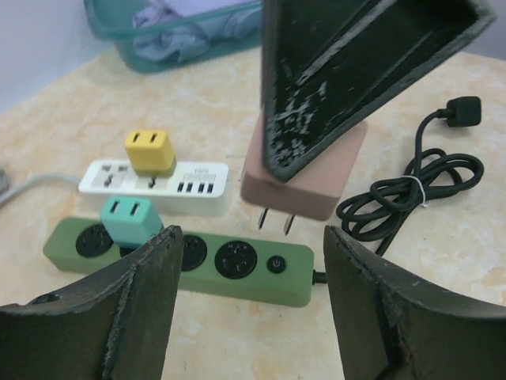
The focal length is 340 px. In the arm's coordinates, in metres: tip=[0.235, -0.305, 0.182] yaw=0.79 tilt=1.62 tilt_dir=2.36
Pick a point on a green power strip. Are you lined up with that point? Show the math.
Green power strip: pixel (252, 269)
Going straight down, the gripper lands at: (252, 234)
Error right in the image: about -0.015 m
Error up in the image: about 0.060 m (measured in the arm's xy plane; from this camera angle, the point appears below the landing spot)
Image right, in the arm's axes = (cos(yaw), sin(yaw)) = (cos(0.79), sin(0.79)) = (0.704, 0.710)
Image up, in the arm's axes = (-sin(yaw), cos(yaw)) = (-0.710, 0.704)
Move = error right * image right + error up * image up = -0.015 * (0.704, 0.710) + 0.060 * (-0.710, 0.704) = (-0.053, 0.032) m
Target = tip + move = (0.235, -0.305) + (-0.053, 0.032) = (0.182, -0.273) m
Length of the move = sqrt((-0.053)^2 + 0.032^2) = 0.062 m
Lined up (within 0.02 m)? 0.062 >= 0.02, so no
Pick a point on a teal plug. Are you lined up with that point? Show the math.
Teal plug: pixel (131, 221)
Going straight down, the gripper lands at: (252, 234)
Error right in the image: about -0.105 m
Error up in the image: about 0.079 m
Image right, in the arm's axes = (cos(yaw), sin(yaw)) = (cos(0.79), sin(0.79)) = (0.704, 0.710)
Image up, in the arm's axes = (-sin(yaw), cos(yaw)) = (-0.710, 0.704)
Move = error right * image right + error up * image up = -0.105 * (0.704, 0.710) + 0.079 * (-0.710, 0.704) = (-0.130, -0.019) m
Target = tip + move = (0.235, -0.305) + (-0.130, -0.019) = (0.105, -0.324) m
Length of the move = sqrt((-0.130)^2 + (-0.019)^2) = 0.131 m
Lined up (within 0.02 m)? 0.131 >= 0.02, so no
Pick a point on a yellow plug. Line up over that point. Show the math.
Yellow plug: pixel (149, 150)
Going straight down, the gripper lands at: (252, 234)
Error right in the image: about -0.110 m
Error up in the image: about 0.166 m
Image right, in the arm's axes = (cos(yaw), sin(yaw)) = (cos(0.79), sin(0.79)) = (0.704, 0.710)
Image up, in the arm's axes = (-sin(yaw), cos(yaw)) = (-0.710, 0.704)
Move = error right * image right + error up * image up = -0.110 * (0.704, 0.710) + 0.166 * (-0.710, 0.704) = (-0.195, 0.039) m
Target = tip + move = (0.235, -0.305) + (-0.195, 0.039) = (0.040, -0.266) m
Length of the move = sqrt((-0.195)^2 + 0.039^2) = 0.199 m
Lined up already (within 0.02 m)? 0.199 >= 0.02, so no
